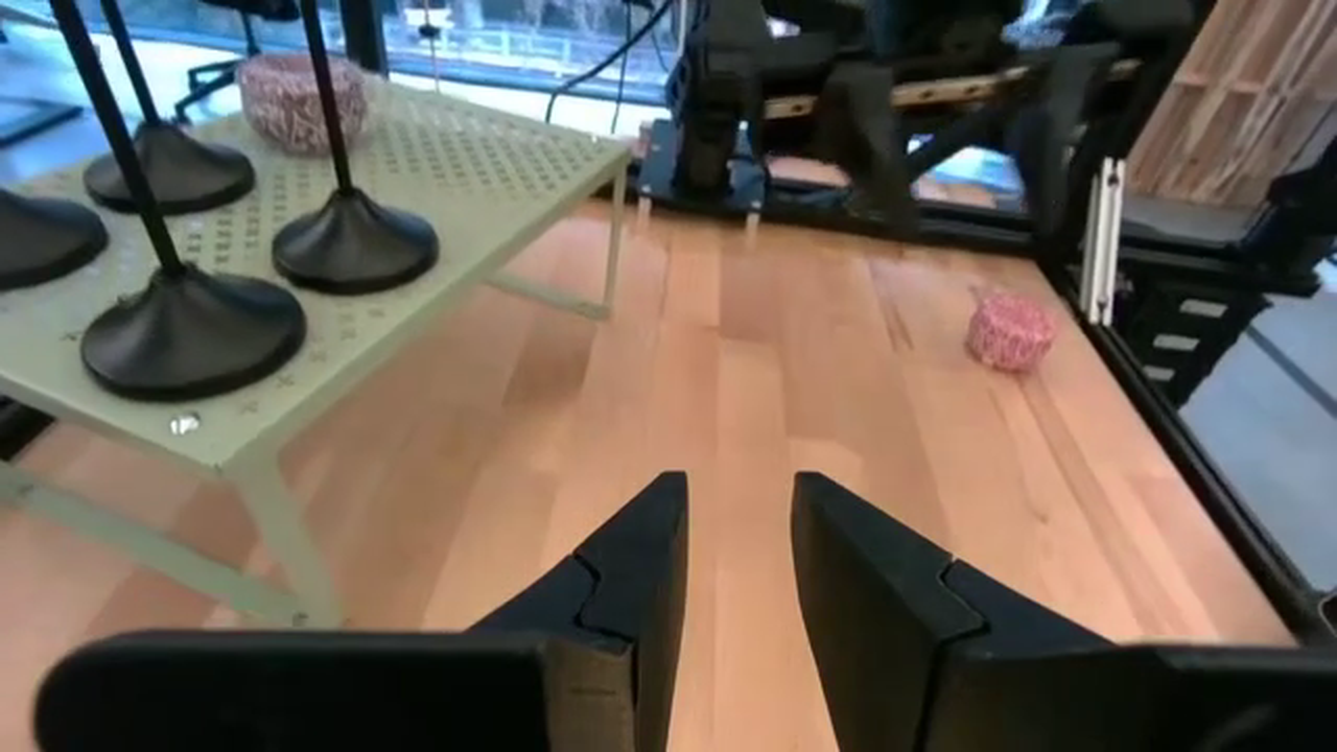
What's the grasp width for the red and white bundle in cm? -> 5.9 centimeters
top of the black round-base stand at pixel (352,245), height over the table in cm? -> 16.4 centimeters
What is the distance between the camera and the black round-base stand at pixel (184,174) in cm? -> 31.7 centimeters
